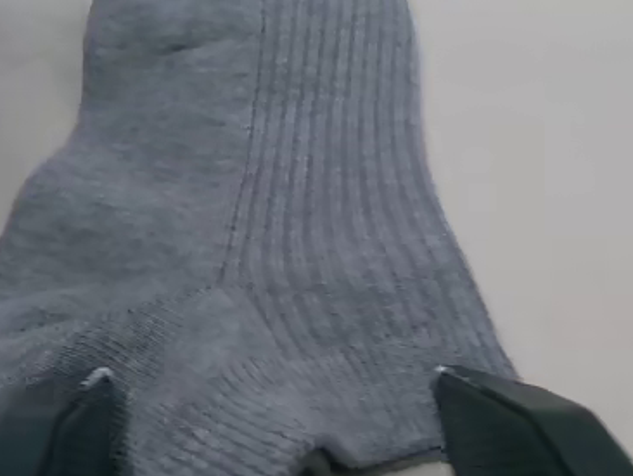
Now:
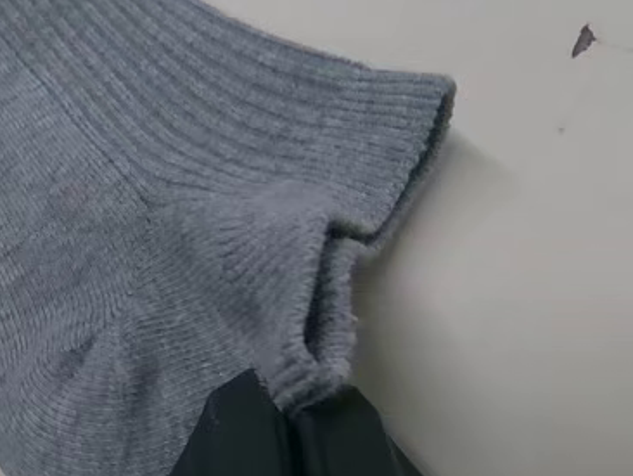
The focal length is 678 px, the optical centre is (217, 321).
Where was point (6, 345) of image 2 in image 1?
moved
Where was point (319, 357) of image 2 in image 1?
moved
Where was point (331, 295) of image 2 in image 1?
moved
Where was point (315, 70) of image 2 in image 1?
moved
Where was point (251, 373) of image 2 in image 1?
moved
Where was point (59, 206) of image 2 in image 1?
moved
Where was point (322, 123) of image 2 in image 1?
moved
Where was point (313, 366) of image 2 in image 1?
moved
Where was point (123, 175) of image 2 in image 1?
moved
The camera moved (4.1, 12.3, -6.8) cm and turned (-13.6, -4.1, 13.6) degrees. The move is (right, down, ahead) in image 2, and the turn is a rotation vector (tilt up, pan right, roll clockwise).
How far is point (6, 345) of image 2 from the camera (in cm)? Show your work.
Match in image 1: it moved, so can't triangulate
Depth by eye ~ 11.1 cm
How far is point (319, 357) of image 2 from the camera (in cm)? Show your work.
Match in image 1: it moved, so can't triangulate
Depth by eye ~ 8.6 cm
